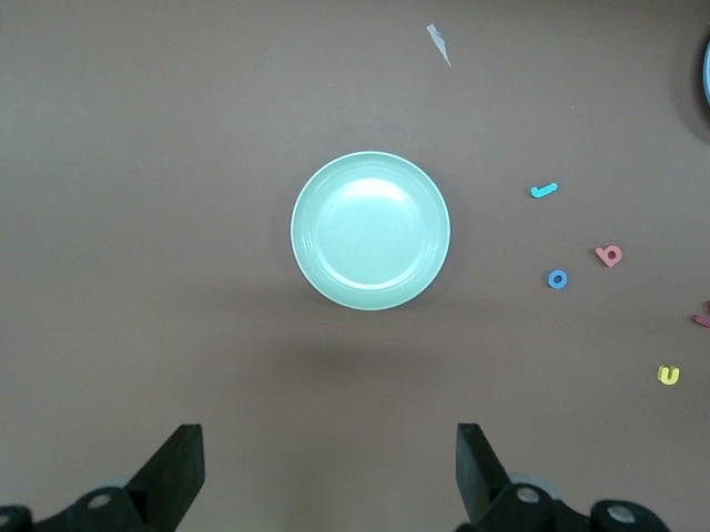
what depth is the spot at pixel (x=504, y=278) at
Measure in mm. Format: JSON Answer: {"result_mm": 567}
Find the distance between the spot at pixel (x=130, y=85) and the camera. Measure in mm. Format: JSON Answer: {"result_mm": 535}
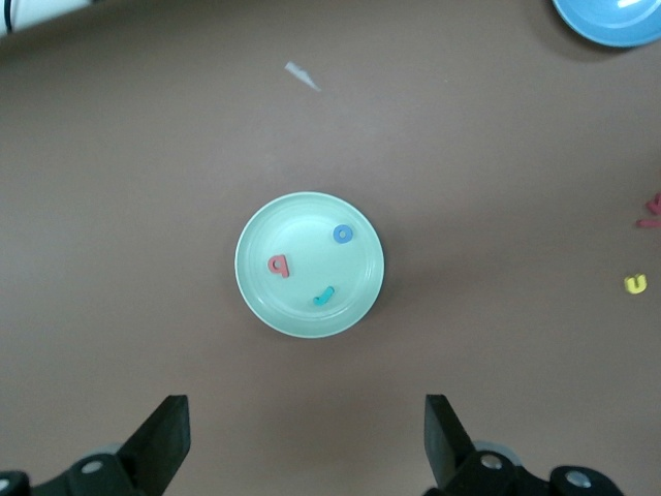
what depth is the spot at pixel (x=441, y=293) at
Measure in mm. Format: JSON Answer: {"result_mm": 560}
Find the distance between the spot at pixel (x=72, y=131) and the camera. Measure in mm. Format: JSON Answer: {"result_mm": 530}
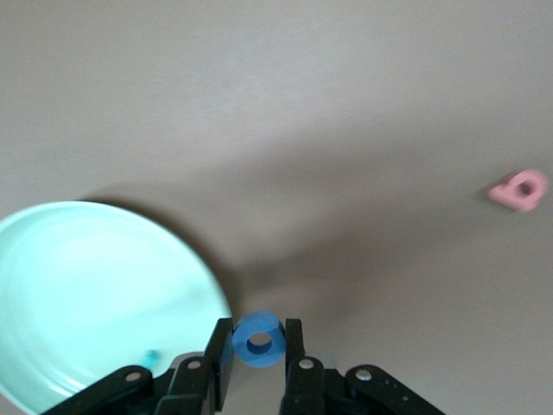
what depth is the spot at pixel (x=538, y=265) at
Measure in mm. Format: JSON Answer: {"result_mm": 244}
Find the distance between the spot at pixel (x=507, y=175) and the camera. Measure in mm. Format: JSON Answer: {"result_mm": 230}
